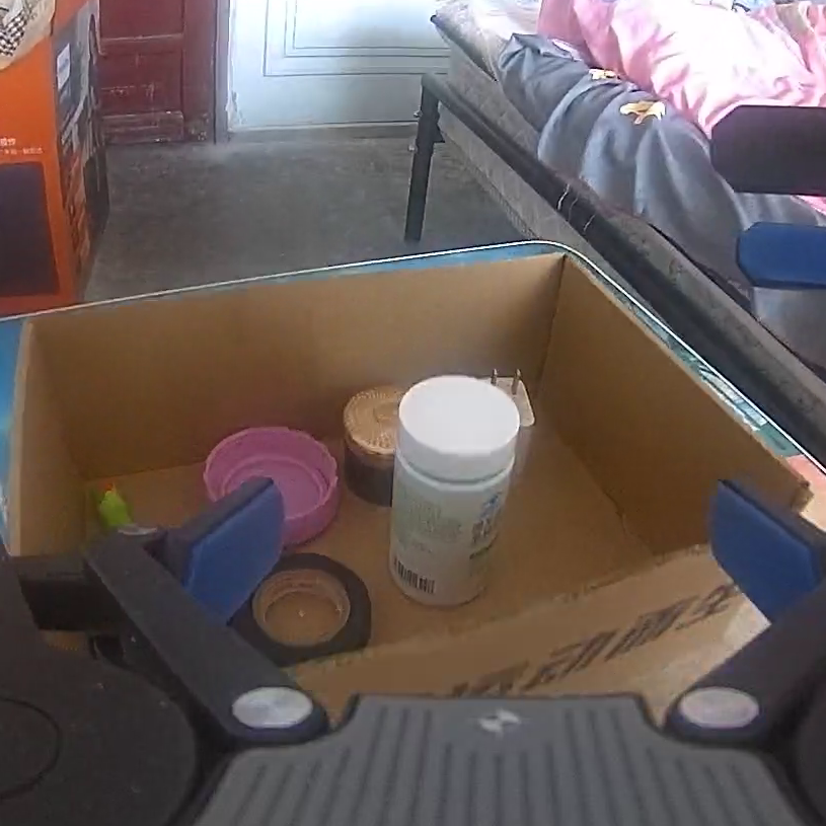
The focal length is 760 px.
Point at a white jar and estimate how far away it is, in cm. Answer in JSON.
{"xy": [459, 427], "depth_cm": 31.6}
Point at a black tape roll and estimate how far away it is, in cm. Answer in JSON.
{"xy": [335, 628], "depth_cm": 32.9}
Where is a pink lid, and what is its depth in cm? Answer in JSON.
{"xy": [279, 454], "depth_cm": 41.4}
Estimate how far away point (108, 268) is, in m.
1.423
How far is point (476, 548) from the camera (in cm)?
33.8
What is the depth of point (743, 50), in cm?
103.7
